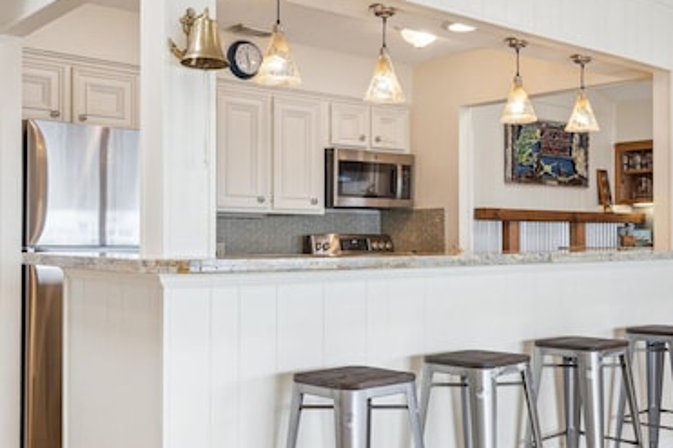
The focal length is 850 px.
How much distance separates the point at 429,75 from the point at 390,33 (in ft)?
2.74

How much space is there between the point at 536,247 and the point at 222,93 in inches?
121

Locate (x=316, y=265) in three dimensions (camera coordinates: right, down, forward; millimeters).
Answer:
(-63, 134, 2704)

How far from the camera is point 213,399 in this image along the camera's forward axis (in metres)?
2.59

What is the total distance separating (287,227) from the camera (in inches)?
235

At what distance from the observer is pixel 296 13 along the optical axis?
512cm

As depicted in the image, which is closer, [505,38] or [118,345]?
[118,345]

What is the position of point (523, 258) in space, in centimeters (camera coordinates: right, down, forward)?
(77, 14, 349)

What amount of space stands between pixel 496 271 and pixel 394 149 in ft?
9.65

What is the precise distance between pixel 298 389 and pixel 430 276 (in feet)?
2.74

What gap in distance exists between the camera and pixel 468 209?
6273 millimetres

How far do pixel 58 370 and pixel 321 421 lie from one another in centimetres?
160

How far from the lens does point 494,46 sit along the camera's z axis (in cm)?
407

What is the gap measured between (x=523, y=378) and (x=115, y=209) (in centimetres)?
208

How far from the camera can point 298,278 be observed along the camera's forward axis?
2.80 metres

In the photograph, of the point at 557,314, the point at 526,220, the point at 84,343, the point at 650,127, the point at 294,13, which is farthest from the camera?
the point at 650,127

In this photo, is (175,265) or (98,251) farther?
(98,251)

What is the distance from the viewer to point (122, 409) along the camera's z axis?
8.88ft

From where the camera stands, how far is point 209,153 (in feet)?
8.51

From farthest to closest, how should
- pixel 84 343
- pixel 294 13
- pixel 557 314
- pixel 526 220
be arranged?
pixel 526 220 > pixel 294 13 > pixel 557 314 > pixel 84 343

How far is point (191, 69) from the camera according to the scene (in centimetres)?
256

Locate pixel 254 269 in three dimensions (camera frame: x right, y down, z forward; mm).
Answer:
(-241, 135, 2511)

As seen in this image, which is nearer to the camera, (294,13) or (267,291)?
(267,291)
